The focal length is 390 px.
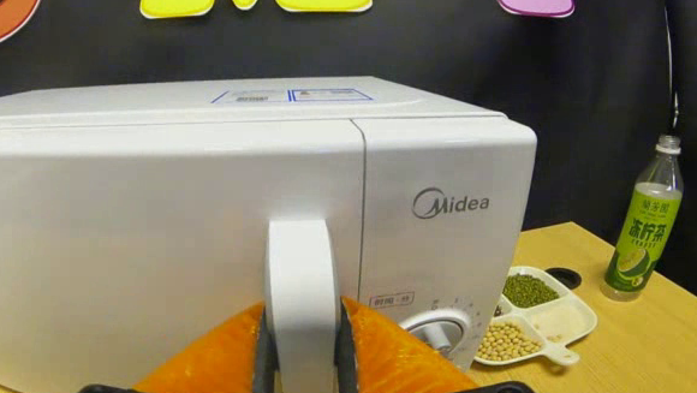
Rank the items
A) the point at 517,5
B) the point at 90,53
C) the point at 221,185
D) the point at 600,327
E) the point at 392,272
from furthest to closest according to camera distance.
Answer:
the point at 517,5, the point at 90,53, the point at 600,327, the point at 392,272, the point at 221,185

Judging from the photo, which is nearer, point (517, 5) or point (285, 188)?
point (285, 188)

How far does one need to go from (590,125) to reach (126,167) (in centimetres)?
72.4

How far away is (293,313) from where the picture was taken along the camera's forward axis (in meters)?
0.116

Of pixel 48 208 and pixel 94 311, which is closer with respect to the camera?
pixel 48 208

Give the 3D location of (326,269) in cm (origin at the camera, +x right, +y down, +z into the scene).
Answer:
(-0.7, 2.7, 12.1)

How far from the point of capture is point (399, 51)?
0.568 meters

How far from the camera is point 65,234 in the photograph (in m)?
0.122

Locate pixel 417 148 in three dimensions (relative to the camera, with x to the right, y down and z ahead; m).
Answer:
(0.024, -0.019, 0.133)

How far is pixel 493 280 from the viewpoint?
170 mm

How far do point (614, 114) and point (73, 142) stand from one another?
78.7 centimetres

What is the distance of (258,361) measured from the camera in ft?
0.342

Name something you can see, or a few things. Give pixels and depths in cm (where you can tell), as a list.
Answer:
- green bottle (644, 221)
- control knob (439, 331): 16.9 cm
- white divided dish (542, 319): 34.6 cm
- microwave oven (91, 240): 12.5 cm

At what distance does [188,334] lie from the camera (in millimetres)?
149

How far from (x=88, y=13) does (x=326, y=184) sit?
576 millimetres

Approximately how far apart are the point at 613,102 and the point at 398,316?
2.235 ft

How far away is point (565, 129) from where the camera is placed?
0.603m

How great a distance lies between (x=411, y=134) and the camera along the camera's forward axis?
13.4 cm
